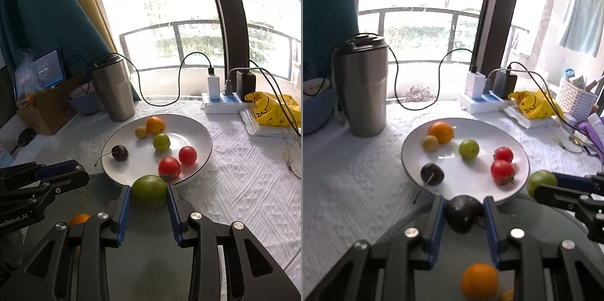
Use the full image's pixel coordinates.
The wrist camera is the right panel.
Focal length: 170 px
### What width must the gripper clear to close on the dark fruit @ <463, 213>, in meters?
0.024 meters

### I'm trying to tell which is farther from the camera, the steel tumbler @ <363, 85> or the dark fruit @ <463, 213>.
the steel tumbler

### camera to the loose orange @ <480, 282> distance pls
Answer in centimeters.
10.9 centimeters

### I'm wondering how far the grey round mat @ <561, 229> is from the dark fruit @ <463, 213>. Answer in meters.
0.163 meters

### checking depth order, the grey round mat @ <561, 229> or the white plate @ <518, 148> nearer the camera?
the grey round mat

